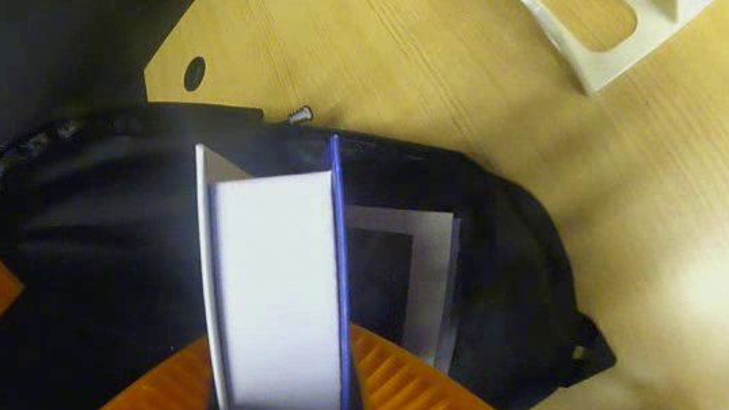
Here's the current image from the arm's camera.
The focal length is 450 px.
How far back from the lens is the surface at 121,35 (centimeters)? 55 cm.
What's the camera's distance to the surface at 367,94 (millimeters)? I'd estimate 382 mm.
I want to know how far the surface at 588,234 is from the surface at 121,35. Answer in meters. That's roughly 0.69 m.
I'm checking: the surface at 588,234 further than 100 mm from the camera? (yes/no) yes
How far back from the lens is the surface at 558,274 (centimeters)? Looks like 24 cm.
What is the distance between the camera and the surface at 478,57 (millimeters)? Roughly 314 mm.
